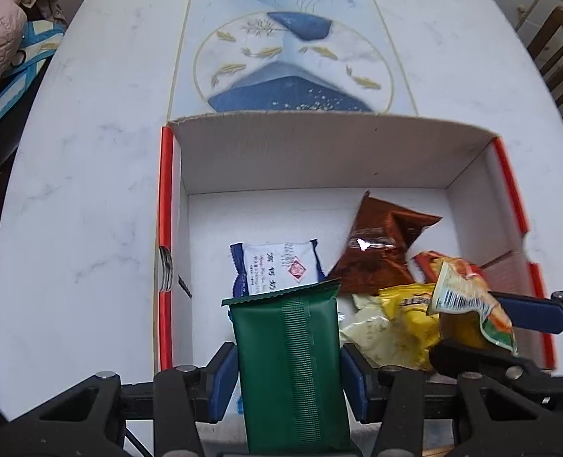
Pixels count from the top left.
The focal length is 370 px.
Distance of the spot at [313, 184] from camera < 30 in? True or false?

True.

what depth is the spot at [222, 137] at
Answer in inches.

10.6 in from the camera.

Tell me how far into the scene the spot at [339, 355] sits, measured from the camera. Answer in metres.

Its depth is about 0.140 m.

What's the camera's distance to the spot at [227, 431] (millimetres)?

262 mm, roughly.

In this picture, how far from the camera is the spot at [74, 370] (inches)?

10.6 in.

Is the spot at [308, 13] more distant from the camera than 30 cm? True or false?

True.

